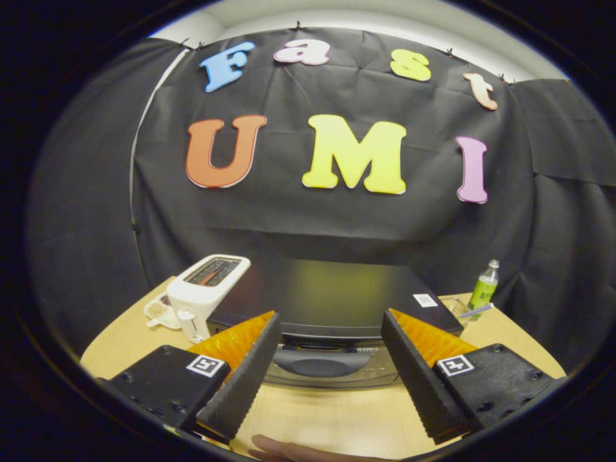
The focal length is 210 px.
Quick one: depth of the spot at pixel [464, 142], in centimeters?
roughly 58.6 centimeters
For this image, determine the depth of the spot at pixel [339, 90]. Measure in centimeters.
roughly 62.7 centimeters
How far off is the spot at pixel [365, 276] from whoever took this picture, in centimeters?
roughly 36.0 centimeters
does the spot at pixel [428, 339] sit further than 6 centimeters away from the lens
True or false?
true
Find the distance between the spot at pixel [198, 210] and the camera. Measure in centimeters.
roughly 68.8 centimeters
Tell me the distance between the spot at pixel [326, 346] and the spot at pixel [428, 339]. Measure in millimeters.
roughly 147 millimeters
